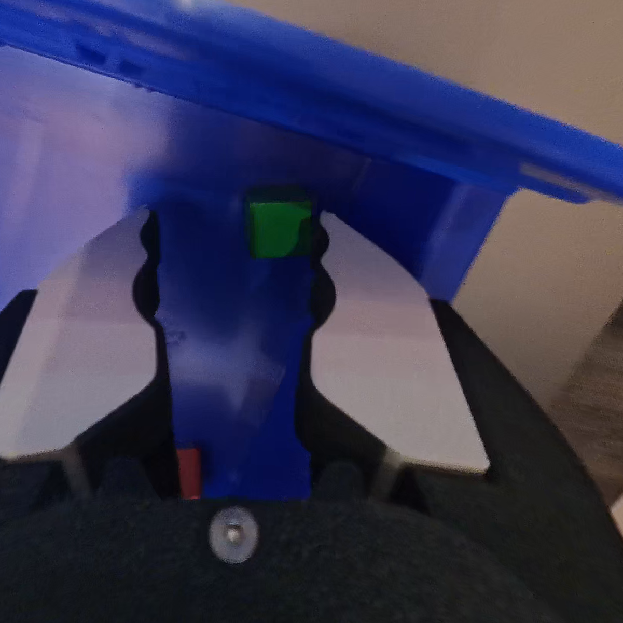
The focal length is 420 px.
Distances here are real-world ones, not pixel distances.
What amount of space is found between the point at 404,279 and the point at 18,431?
0.270 ft

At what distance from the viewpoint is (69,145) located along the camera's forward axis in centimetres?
12.3

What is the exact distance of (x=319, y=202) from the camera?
0.155 metres

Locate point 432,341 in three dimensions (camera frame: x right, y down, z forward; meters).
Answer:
(0.022, 0.005, 0.089)

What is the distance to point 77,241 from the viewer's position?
0.461ft

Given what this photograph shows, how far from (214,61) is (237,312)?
0.130 meters

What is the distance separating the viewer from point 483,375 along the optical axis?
8.4 cm

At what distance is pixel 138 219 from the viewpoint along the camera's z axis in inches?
4.23

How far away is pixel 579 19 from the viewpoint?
0.484 ft

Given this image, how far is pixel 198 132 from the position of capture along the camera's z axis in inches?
5.17

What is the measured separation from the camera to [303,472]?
0.168 metres

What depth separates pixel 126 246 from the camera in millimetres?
98

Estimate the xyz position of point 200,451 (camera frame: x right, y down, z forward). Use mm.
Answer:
(-54, 64, 203)

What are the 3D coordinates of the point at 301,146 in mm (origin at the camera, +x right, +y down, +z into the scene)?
(-4, -59, 142)
